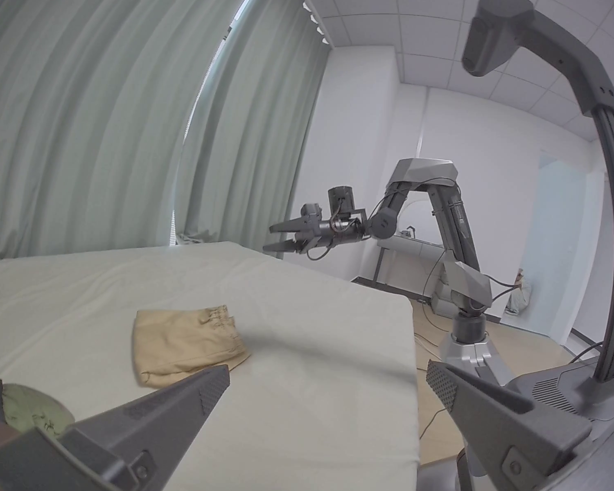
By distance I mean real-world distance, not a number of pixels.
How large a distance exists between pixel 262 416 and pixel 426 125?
3350 millimetres

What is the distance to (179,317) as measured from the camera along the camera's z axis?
478 mm

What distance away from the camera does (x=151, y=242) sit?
3.826ft

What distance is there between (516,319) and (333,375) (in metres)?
3.665

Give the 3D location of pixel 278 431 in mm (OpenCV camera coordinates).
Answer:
(-53, 307, 275)

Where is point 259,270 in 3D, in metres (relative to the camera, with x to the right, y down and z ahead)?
(-0.263, 0.135, 1.165)

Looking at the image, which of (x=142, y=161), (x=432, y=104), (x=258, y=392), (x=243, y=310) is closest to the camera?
(x=258, y=392)

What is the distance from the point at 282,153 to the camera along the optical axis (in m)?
2.024

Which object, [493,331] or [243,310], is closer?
[243,310]

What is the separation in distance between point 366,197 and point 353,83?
1.389 m

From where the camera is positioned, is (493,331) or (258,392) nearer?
(258,392)

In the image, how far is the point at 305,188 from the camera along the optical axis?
7.661 ft

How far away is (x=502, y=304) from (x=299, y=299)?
292.8 cm

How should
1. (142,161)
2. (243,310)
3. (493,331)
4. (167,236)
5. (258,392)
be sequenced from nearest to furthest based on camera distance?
(258,392), (243,310), (142,161), (167,236), (493,331)

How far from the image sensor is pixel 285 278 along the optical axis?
1.117m

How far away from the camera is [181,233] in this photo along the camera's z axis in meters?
1.372

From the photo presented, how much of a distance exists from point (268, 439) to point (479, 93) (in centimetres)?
383.8

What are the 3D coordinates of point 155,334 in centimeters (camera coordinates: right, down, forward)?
(-33.1, 18.4, 38.1)

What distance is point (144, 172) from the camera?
3.321 feet

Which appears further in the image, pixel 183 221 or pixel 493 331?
pixel 493 331

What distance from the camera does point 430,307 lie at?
235.2 cm

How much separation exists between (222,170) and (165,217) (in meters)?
0.538

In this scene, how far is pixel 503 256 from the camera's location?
2.042 meters
